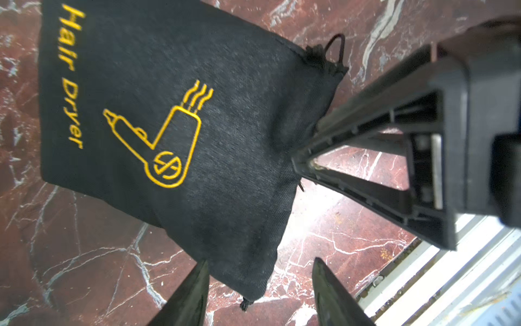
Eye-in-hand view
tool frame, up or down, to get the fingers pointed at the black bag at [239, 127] up
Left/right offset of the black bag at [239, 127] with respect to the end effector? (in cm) 1.5cm to the left
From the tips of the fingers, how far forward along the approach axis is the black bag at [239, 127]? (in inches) 2.7in
